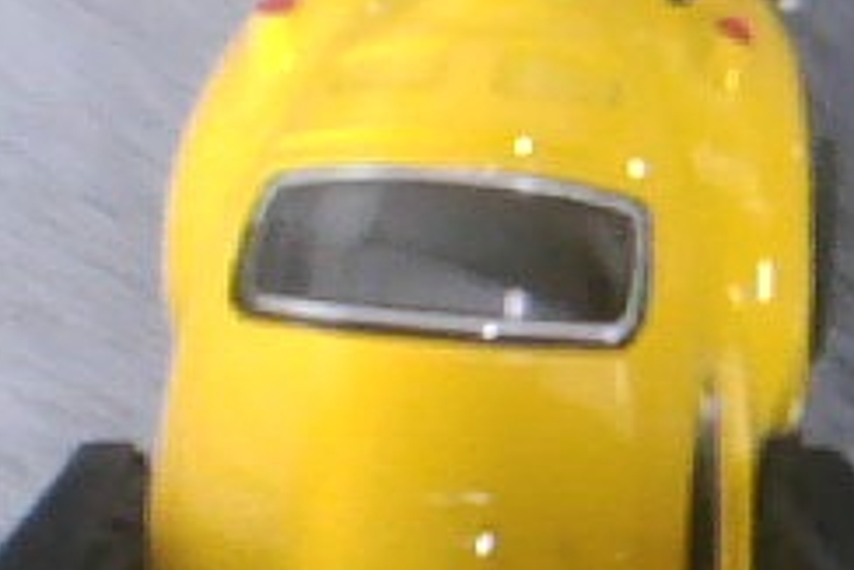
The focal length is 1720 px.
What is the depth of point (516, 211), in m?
0.110
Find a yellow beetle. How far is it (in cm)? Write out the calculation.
Location: (491, 204)
Opposite edges: (157, 473), (751, 504)
Size in the image = √((751 - 157)² + (504 - 473)²) = 595 px
True size ≈ 3.8 cm
Depth = focal length · true size / size in the image = 1720 · 3.8 / 595 = 11.0 cm
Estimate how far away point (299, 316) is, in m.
0.109
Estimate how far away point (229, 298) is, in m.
0.112
